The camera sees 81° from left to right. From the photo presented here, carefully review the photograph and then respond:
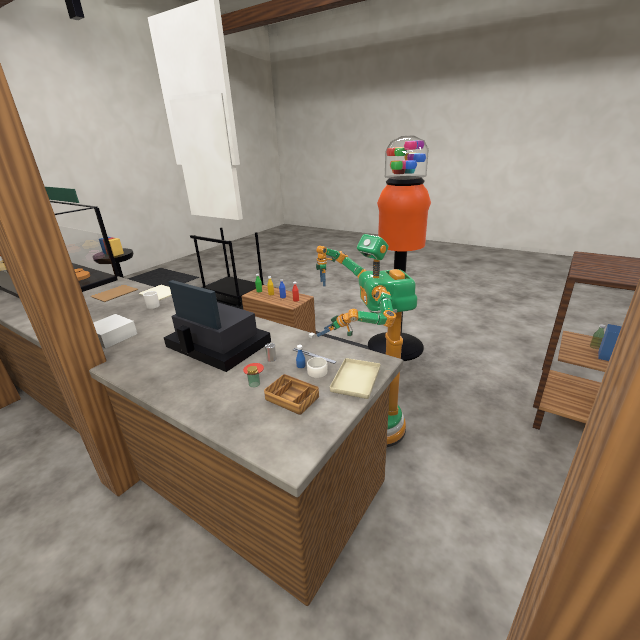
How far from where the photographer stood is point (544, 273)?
581.2 cm

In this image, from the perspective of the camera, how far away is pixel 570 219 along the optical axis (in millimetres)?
6300

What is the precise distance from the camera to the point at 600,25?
17.119 feet

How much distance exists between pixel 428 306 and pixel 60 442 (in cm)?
417.8

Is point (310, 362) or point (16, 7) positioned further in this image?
point (16, 7)

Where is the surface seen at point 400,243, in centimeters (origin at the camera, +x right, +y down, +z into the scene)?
(72.0, -68.4, 331.4)

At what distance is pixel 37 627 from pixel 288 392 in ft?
5.536

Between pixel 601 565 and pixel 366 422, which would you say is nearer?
pixel 601 565

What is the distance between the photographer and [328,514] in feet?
5.891

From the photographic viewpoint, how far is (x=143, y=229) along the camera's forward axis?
21.762 feet

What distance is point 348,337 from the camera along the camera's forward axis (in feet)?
13.987

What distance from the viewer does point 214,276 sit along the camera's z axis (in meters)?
6.320

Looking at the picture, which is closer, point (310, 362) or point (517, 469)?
point (310, 362)

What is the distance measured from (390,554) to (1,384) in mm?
3552

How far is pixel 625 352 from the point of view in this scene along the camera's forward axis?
16.96 inches

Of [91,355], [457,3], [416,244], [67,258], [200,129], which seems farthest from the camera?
[457,3]

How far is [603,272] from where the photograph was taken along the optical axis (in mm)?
2324

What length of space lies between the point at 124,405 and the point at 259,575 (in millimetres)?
1209

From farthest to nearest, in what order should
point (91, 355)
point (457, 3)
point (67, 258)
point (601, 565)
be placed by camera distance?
point (457, 3) → point (91, 355) → point (67, 258) → point (601, 565)

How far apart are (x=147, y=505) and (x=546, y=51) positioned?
7.695 m

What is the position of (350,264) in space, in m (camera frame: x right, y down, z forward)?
(0.209, -0.380, 2.539)

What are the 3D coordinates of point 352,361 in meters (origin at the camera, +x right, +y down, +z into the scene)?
(0.180, 0.230, 2.056)

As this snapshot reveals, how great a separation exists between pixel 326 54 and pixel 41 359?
7.675m
